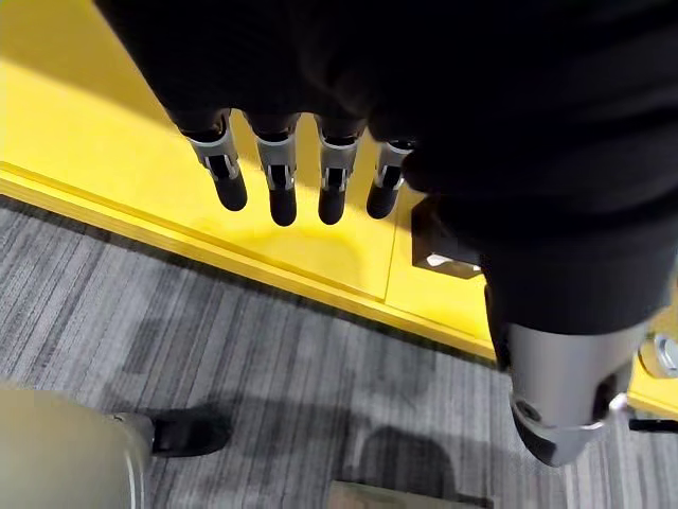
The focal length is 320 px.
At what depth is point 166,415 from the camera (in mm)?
484

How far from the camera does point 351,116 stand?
3.51 inches

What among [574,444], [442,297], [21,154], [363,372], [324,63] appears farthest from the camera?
[363,372]

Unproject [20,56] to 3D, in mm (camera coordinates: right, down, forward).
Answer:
(-368, -237, 354)

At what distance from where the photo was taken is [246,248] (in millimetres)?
385

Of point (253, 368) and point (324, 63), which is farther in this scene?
point (253, 368)

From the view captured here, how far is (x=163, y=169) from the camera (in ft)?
1.228

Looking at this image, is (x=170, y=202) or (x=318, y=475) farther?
(x=318, y=475)

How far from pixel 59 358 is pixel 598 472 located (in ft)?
3.612

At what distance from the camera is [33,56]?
0.359 meters

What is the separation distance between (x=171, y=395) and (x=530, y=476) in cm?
72.2

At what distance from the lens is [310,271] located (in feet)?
1.335

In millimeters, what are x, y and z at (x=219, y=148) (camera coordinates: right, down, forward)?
(-50, -46, 126)

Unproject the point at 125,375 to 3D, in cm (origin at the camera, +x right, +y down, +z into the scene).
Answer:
(-33.0, 16.4, 48.2)

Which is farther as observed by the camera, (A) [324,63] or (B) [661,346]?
(B) [661,346]

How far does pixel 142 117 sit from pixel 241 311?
1.058 feet

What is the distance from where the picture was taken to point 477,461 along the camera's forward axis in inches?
24.99

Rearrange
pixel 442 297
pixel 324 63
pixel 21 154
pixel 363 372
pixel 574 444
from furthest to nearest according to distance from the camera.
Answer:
pixel 363 372, pixel 442 297, pixel 21 154, pixel 574 444, pixel 324 63

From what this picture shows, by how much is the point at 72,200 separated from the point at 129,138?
0.094 m

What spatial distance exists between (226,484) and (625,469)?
93.4 centimetres

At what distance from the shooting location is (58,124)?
0.346 m

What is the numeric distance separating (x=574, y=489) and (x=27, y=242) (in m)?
1.150

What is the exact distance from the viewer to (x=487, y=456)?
2.127 ft
